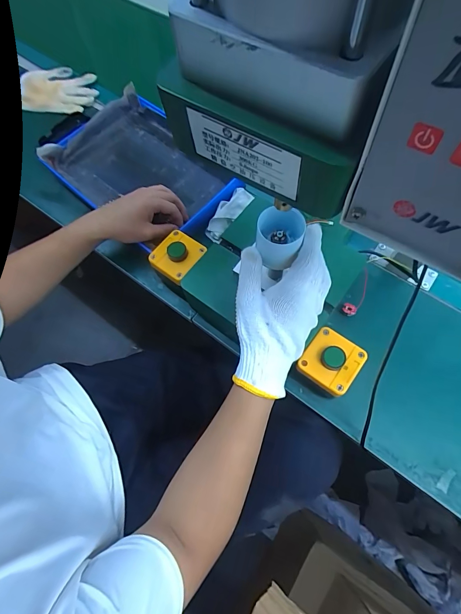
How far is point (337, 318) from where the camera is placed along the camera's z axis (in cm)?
50.1

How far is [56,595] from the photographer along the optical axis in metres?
0.236

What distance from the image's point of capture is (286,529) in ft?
3.442

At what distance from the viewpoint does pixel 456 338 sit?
482 mm

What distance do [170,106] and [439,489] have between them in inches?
19.62

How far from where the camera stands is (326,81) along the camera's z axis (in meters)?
0.150

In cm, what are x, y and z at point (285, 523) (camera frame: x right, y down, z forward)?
(17.3, 68.7, 105.6)

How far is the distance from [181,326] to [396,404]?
98.1 centimetres

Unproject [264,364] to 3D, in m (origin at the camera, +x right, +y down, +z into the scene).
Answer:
(0.037, 0.063, 0.363)

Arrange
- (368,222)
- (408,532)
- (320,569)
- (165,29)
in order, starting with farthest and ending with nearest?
(408,532)
(165,29)
(320,569)
(368,222)

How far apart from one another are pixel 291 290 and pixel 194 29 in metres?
0.238

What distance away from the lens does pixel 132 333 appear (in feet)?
4.462

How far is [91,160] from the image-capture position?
0.648 meters

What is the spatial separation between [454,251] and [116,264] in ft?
1.639

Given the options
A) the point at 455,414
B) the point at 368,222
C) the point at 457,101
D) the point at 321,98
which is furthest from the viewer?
the point at 455,414

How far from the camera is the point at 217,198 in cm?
57.0

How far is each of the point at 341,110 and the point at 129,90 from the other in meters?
0.645

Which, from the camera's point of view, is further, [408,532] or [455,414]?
[408,532]

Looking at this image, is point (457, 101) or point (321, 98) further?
point (321, 98)

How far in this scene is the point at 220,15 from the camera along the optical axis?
162 mm

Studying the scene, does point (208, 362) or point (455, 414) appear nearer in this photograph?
point (455, 414)

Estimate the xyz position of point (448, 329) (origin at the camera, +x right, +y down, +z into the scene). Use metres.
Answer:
(0.318, 0.033, 0.486)

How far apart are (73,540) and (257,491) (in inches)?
8.76
